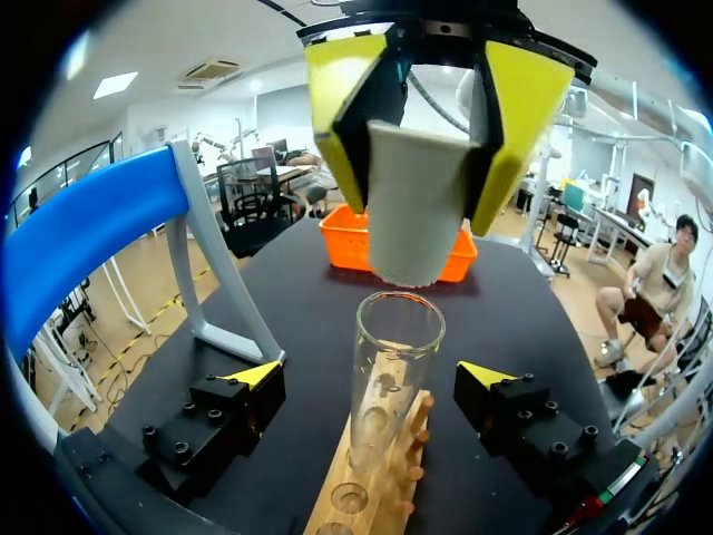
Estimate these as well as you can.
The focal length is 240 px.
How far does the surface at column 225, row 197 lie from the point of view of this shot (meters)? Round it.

1.3 m.

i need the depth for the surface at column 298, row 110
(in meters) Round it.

4.4 m.

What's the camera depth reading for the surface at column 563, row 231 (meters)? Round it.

1.9 m.

